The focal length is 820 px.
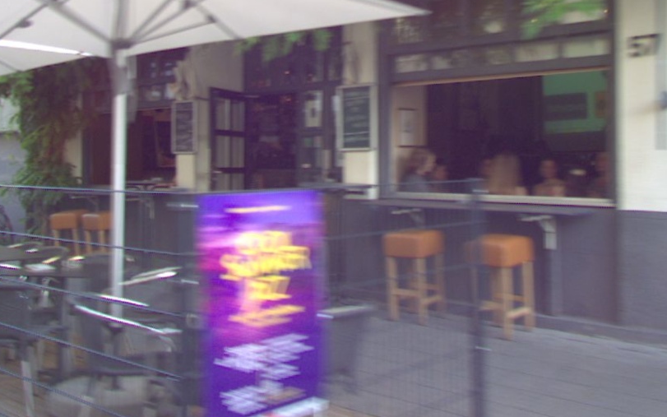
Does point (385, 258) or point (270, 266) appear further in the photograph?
point (270, 266)

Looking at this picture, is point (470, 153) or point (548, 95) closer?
point (470, 153)

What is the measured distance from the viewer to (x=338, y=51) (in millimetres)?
9317

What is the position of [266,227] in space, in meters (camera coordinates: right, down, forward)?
(-0.91, 0.24, 11.00)

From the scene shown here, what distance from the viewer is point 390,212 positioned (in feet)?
25.4

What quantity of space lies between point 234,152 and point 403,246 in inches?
144

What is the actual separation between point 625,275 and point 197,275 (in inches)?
197

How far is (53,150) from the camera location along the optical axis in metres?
11.6

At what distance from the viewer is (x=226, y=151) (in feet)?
31.5

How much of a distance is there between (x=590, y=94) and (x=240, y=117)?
8.34 meters

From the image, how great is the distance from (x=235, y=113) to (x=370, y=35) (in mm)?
2820

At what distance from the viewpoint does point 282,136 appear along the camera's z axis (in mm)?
14845

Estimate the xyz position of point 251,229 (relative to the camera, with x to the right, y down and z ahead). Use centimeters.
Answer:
(-103, 26, 1025)

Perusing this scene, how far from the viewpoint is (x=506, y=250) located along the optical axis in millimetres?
6224

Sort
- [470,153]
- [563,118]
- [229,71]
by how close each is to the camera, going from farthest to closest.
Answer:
[563,118] > [470,153] > [229,71]

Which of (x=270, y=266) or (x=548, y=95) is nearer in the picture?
(x=270, y=266)

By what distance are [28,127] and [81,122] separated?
841 millimetres

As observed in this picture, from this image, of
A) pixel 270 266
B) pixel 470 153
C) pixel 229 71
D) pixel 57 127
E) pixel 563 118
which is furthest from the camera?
pixel 563 118

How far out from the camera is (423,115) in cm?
833

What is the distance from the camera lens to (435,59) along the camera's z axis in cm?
747

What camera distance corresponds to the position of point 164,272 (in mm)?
10038

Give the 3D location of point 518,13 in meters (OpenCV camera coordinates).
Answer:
(1.55, -1.59, 6.85)

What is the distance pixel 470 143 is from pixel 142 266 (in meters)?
5.42
